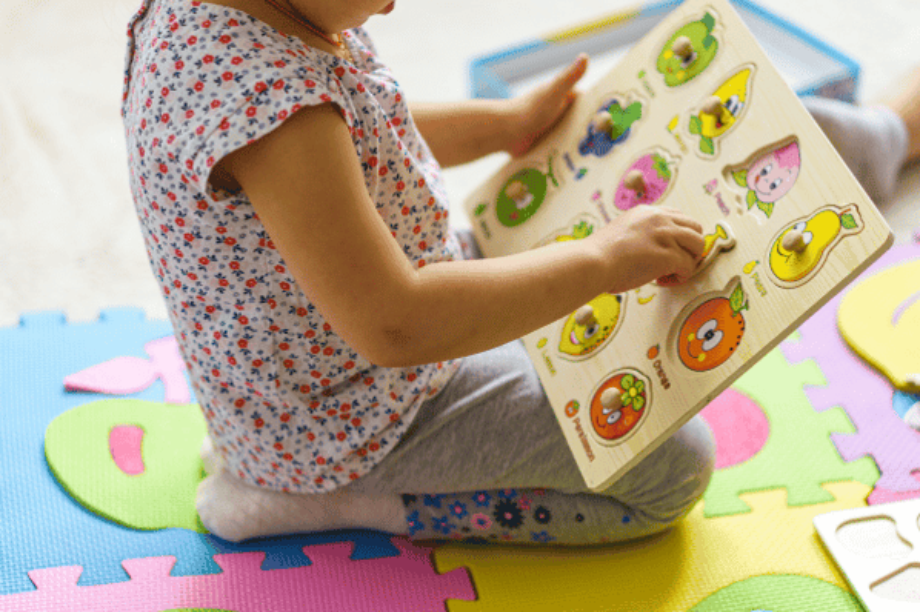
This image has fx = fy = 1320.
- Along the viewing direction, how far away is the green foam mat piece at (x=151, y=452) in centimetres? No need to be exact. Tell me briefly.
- 87 cm or so.
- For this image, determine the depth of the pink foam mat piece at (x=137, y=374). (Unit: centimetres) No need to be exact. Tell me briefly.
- About 93 cm.
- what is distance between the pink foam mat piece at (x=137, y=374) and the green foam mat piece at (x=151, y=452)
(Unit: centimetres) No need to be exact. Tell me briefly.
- Roughly 8 cm in a straight line.
